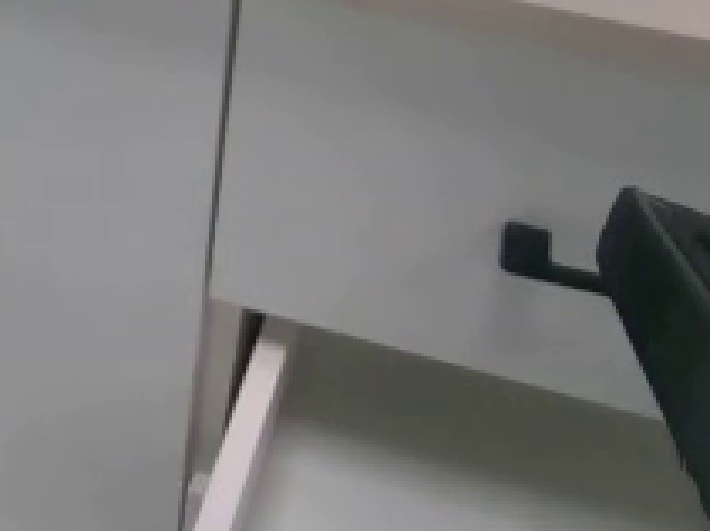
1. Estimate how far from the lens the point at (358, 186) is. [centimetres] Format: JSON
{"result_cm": 48.7}
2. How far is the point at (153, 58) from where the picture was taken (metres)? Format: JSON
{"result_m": 0.449}
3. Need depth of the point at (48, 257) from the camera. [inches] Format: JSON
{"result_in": 22.2}
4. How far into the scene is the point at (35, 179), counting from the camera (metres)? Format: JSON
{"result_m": 0.519}
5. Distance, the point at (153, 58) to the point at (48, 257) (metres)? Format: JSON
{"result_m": 0.159}
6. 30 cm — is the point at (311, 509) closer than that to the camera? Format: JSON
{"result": false}
